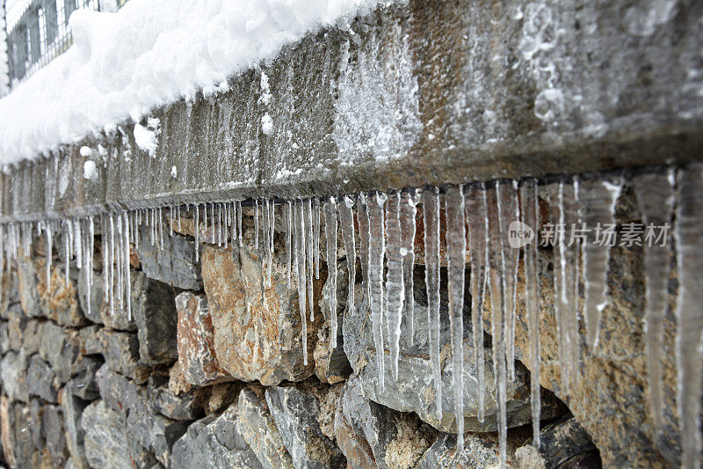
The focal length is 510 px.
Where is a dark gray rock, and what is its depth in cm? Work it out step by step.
Pixel: (155, 319)
Edges: (146, 275), (162, 363)
Size in the image = sqrt((162 - 146)^2 + (363 - 275)^2) = 89 px
Actual size: about 21.1 cm
Distance from the camera = focal length * actual size / size in the image = 510 * 21.1 / 89 = 120.9 cm
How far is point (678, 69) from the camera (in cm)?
36.4
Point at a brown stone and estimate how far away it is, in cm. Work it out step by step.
Pixel: (257, 317)
Edges: (220, 248), (290, 380)
Size in the image = sqrt((290 - 220)^2 + (380 - 248)^2) = 149 px
Actual size: about 26.5 cm
Distance from the camera = focal length * actual size / size in the image = 510 * 26.5 / 149 = 90.7 cm
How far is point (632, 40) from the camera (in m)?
0.383
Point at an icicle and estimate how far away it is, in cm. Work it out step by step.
Pixel: (533, 297)
Edges: (528, 179), (536, 445)
Size in the image = sqrt((536 - 528)^2 + (445 - 179)^2) = 266 px
Actual size: about 25.8 cm
Distance from the camera = focal length * actual size / size in the image = 510 * 25.8 / 266 = 49.5 cm
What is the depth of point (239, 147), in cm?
70.3
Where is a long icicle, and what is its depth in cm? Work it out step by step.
Pixel: (655, 278)
Edges: (655, 172), (655, 436)
Size in the image = 436 - 172 = 264 px
Actual size: about 21.5 cm
Distance from the camera = focal length * actual size / size in the image = 510 * 21.5 / 264 = 41.5 cm
